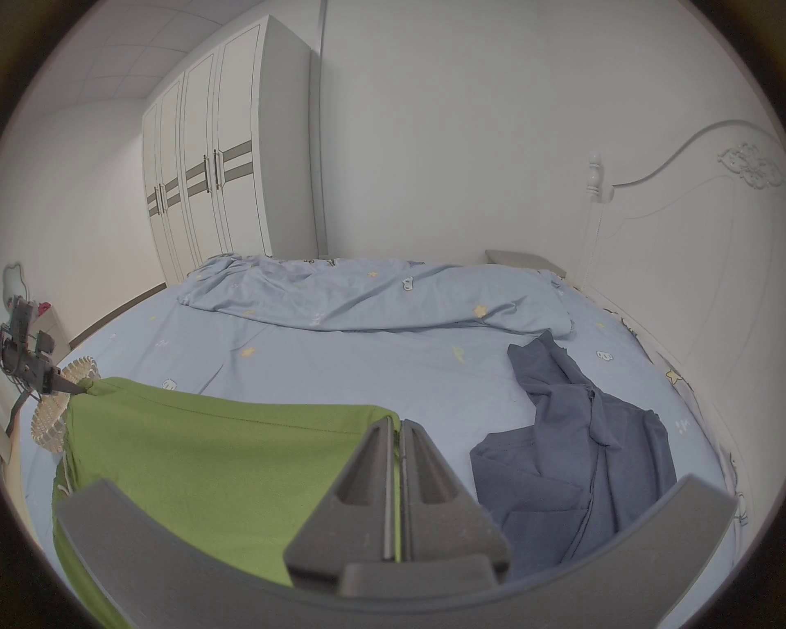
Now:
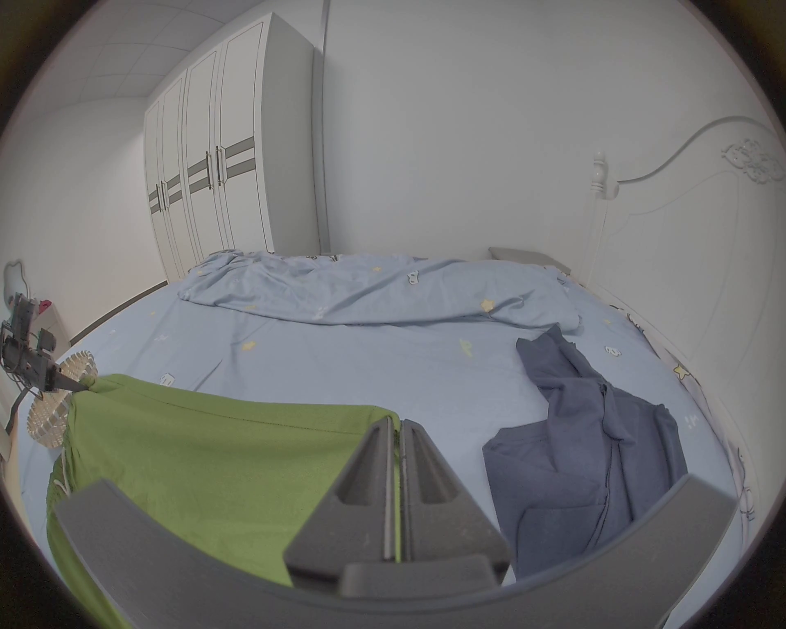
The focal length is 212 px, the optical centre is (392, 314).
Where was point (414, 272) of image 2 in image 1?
[409, 279]
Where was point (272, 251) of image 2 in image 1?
[270, 254]
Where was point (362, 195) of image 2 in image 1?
[359, 198]
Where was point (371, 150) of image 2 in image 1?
[368, 153]
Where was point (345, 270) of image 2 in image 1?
[342, 275]
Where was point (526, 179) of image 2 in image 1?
[523, 182]
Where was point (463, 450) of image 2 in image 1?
[452, 454]
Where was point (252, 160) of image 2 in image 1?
[250, 164]
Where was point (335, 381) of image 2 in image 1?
[331, 387]
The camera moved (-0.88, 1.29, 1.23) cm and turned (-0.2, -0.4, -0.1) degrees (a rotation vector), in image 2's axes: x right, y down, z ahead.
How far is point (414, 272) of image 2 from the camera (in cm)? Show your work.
Match in image 1: (409, 279)
Lens distortion: small
Corrected for the turn = (409, 279) rotated by (0.2, 0.4, 0.1) degrees = (411, 278)
Parallax in y = 278 - 272 = 6 px, too small to triangulate
Depth: about 54.2 cm
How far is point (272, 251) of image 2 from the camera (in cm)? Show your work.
Match in image 1: (270, 254)
Lens distortion: too large to triangulate
Depth: about 105.0 cm
